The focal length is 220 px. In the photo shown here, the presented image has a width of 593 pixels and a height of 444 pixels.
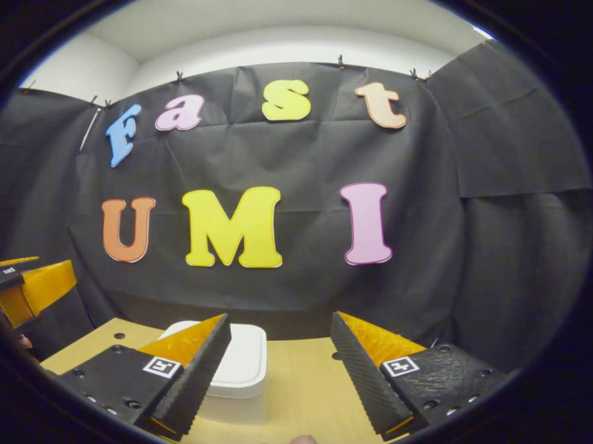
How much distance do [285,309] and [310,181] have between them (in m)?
0.50

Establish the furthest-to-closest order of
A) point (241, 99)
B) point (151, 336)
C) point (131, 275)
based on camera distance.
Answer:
1. point (241, 99)
2. point (131, 275)
3. point (151, 336)

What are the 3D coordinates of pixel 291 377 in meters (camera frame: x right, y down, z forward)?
(-0.002, 0.525, 0.456)

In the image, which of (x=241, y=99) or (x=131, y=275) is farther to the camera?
(x=241, y=99)

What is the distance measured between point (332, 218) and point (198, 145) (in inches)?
23.35

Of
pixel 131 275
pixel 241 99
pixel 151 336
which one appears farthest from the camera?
pixel 241 99

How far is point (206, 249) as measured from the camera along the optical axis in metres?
0.66

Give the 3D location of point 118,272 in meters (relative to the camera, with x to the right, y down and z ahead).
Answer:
(-0.740, 0.239, 0.609)

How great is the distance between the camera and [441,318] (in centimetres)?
60.8

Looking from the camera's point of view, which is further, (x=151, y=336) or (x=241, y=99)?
(x=241, y=99)

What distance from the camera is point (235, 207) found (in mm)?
682

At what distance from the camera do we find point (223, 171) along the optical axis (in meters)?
0.69

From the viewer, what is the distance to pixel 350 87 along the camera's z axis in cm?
69.8

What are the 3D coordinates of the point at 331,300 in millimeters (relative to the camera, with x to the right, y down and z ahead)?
(126, 304, 667)

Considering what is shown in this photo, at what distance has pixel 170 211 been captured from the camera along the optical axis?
670mm

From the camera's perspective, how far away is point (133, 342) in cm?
46.1

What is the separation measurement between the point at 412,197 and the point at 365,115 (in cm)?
39.4

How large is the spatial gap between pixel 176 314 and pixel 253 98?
40.66 inches

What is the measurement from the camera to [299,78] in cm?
71.5

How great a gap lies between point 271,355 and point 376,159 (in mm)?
858

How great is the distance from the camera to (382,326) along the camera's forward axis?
0.68m

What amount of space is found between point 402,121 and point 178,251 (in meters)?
1.02
